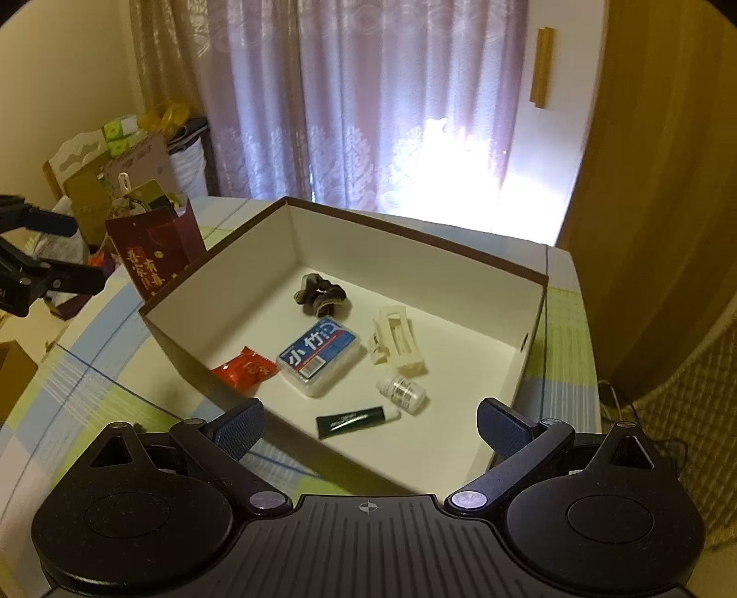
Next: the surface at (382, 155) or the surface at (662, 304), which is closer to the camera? The surface at (662, 304)
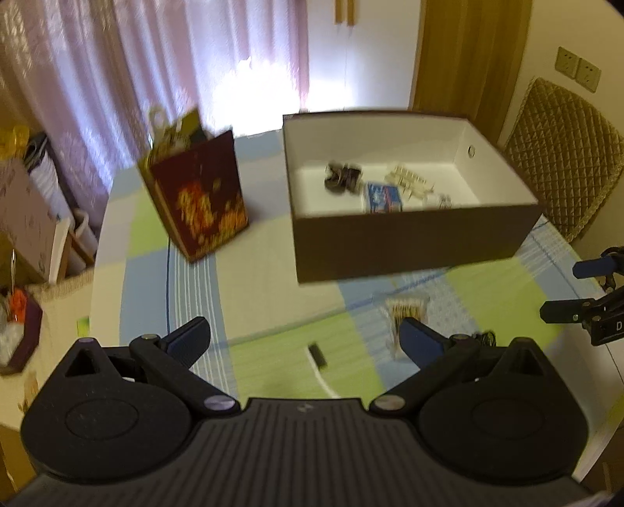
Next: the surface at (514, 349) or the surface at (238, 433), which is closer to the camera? The surface at (238, 433)
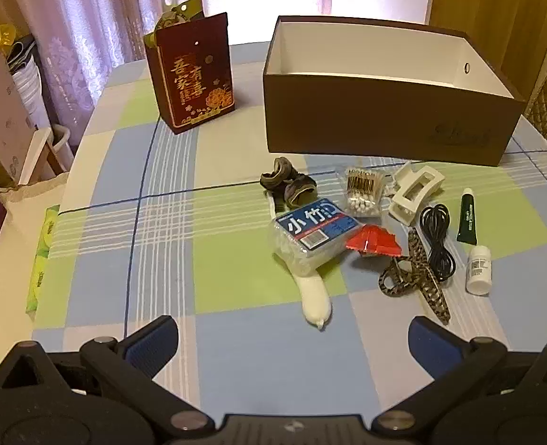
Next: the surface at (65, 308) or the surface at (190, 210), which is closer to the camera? The surface at (65, 308)
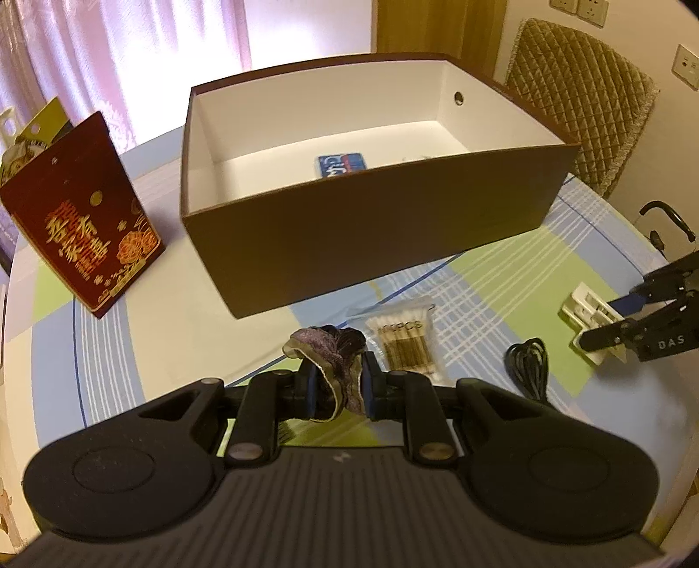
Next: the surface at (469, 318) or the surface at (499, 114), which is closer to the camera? The surface at (469, 318)
